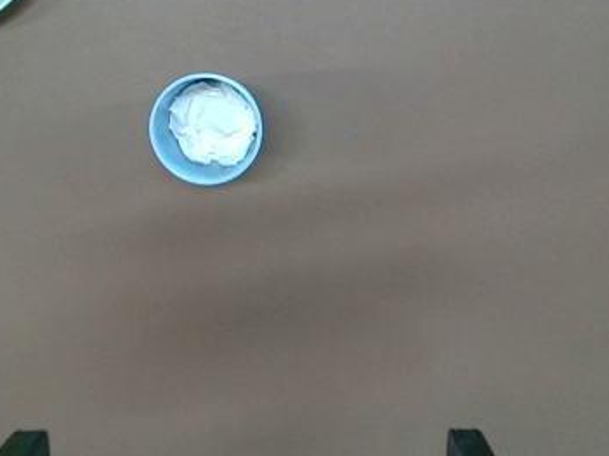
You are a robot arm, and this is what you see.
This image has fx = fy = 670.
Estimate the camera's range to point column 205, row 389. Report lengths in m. Around 0.635 meters.
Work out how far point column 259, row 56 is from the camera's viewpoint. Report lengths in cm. Around 55.5 centimeters.
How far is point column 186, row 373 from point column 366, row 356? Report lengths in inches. Around 6.6 inches.
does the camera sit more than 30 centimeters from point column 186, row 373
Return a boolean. True
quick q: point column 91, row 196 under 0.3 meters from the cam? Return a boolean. False
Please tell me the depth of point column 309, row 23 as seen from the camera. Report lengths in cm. Around 54.9 centimeters.
